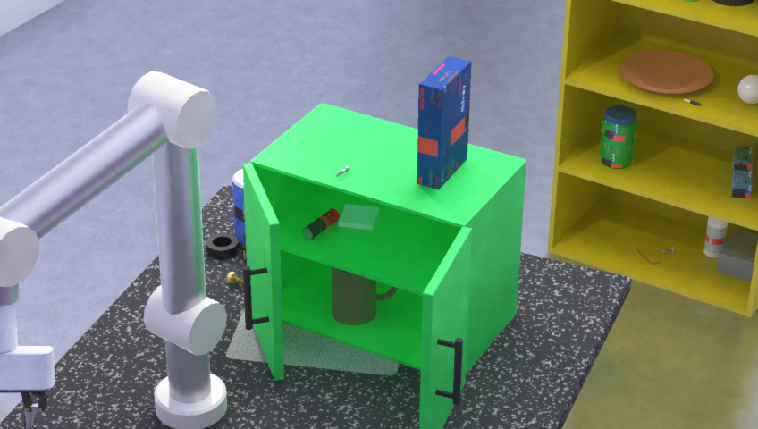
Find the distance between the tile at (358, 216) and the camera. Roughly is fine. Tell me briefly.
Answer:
Roughly 260 cm from the viewpoint.
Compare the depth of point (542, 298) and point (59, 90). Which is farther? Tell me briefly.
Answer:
I think point (59, 90).
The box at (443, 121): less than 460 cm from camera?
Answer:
yes
